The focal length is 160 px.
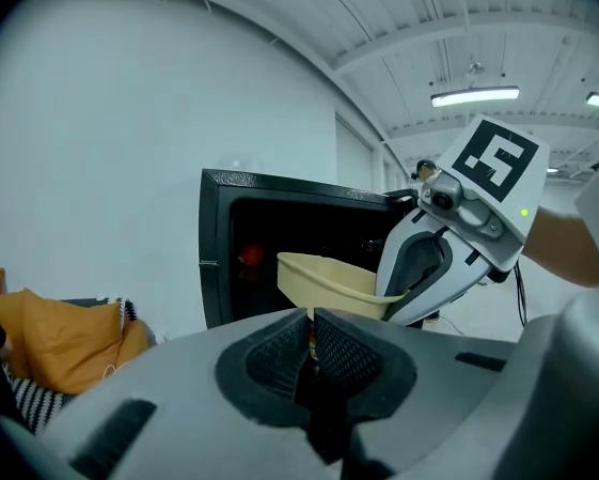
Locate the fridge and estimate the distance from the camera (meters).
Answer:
[278,245], 0.471 meters

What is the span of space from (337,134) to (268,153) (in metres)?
1.43

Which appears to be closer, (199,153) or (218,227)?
(218,227)

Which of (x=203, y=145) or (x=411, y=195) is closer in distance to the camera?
(x=411, y=195)

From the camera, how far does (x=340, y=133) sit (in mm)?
1918

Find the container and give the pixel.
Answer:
(325, 277)

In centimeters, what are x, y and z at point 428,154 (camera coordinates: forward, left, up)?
(285.5, -305.7, 200.8)

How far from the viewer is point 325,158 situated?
145.1cm

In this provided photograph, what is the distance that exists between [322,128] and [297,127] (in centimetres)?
41.1

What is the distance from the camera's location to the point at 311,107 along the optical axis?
1261mm

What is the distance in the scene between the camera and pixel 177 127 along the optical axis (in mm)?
586

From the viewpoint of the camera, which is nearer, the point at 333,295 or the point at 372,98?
the point at 333,295

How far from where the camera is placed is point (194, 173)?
2.293 ft

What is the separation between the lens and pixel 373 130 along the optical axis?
7.280ft

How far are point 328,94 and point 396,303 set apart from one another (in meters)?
2.19

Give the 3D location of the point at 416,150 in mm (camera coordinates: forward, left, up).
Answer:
(2772, -2619, 1994)

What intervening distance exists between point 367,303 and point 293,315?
0.07m

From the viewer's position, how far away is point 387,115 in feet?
6.55

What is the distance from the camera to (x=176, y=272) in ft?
2.27
